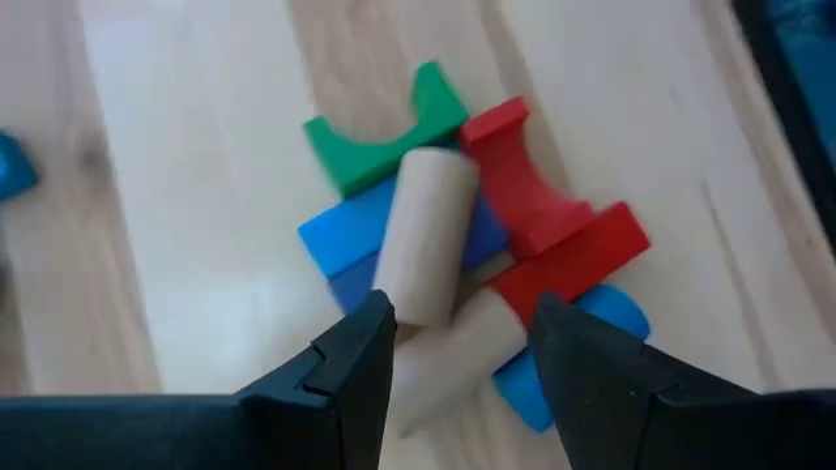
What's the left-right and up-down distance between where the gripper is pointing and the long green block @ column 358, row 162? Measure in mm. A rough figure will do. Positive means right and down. (-34, -28)
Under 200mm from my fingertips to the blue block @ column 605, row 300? Yes
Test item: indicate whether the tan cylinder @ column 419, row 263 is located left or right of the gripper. left
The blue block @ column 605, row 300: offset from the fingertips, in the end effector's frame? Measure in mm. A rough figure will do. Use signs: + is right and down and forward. (63, 26, 54)
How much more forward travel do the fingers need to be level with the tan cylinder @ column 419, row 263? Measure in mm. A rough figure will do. 36
